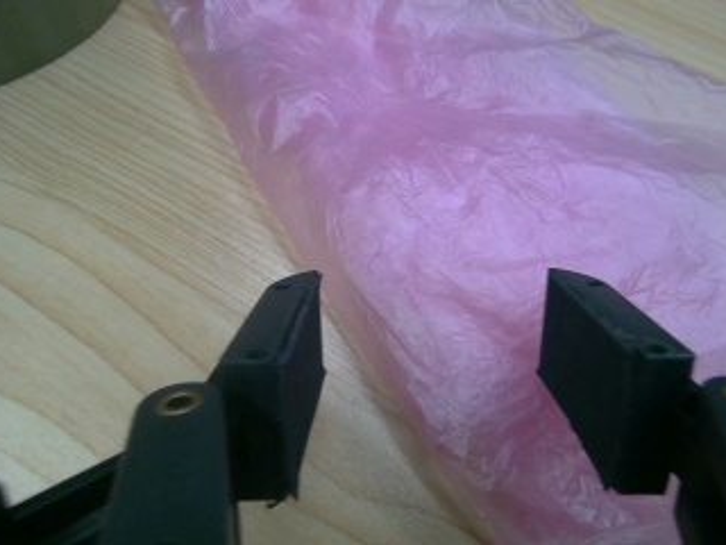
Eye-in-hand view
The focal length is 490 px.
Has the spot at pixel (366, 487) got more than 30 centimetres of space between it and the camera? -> No.
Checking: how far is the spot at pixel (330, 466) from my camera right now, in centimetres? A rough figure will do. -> 11 centimetres.
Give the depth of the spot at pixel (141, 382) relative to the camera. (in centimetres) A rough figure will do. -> 12 centimetres.
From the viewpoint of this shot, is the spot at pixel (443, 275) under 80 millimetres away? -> No.
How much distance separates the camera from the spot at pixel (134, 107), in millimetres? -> 163 millimetres.
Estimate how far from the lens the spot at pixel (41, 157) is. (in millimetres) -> 149 millimetres.
